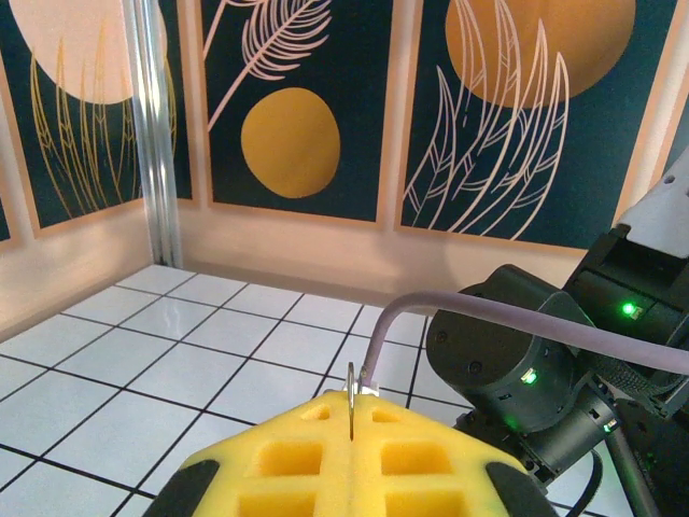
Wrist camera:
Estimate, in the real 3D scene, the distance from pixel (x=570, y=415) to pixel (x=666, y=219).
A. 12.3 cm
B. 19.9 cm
A.
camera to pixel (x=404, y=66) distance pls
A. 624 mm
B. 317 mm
A.
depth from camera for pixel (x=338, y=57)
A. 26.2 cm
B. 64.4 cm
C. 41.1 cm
B.
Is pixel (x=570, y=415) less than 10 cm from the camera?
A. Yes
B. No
B.
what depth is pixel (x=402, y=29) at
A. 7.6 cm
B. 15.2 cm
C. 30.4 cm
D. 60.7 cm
D.
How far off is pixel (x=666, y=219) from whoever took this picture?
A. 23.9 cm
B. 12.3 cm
A.
